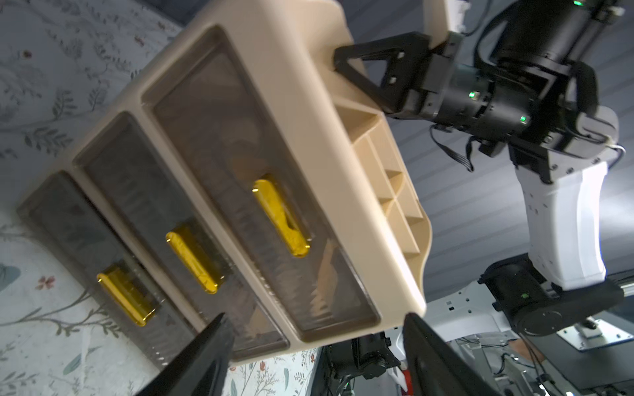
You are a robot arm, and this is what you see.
[request] How far from the camera would you say pixel (205, 211) is? A rough figure will do. Say it as you would aloud.
[reply] fourteen centimetres
[request] What's nearer the camera in this picture, pixel (335, 119) or pixel (424, 242)?
[reply] pixel (335, 119)
[request] depth check: pixel (108, 159) beyond pixel (557, 28)? Write 1 for yes and 0 for no.
[reply] 0
[request] Need the closer of pixel (73, 373) and pixel (516, 115) to the camera.
[reply] pixel (73, 373)
[request] how far away is pixel (516, 115) from pixel (557, 28)
A rough figure will do. Say it as you would aloud.
[reply] seven centimetres
